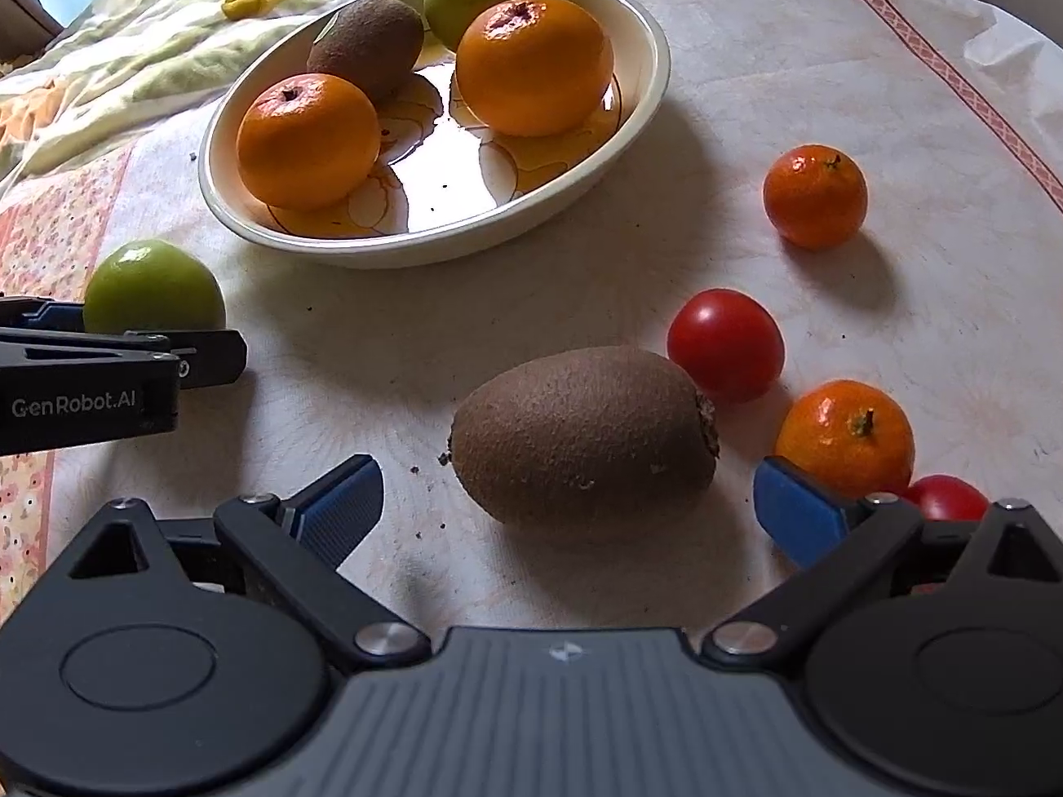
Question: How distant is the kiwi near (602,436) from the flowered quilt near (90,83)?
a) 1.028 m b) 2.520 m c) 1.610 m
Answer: a) 1.028 m

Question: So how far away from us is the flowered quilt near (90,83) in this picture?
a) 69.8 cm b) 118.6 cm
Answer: a) 69.8 cm

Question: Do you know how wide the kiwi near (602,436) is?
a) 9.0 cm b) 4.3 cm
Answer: b) 4.3 cm

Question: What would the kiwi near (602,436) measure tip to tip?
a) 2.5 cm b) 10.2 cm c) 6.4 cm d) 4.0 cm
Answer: c) 6.4 cm

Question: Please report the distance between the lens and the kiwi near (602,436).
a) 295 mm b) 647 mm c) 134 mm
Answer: c) 134 mm

